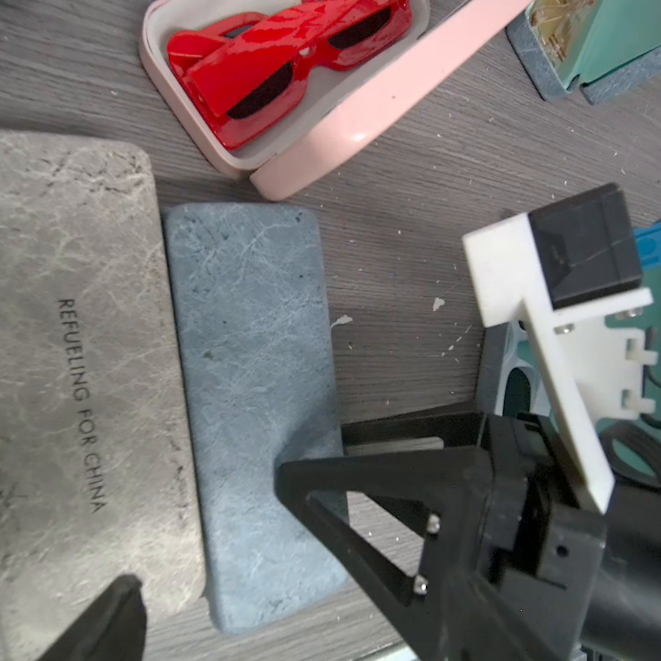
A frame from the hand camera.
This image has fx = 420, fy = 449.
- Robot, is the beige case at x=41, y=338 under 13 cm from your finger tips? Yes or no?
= yes
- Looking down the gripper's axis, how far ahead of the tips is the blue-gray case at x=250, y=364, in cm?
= 8.2
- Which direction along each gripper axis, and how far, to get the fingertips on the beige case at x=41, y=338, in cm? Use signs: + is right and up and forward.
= -7.4, 3.7, 5.4
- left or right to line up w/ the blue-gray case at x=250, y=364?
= left
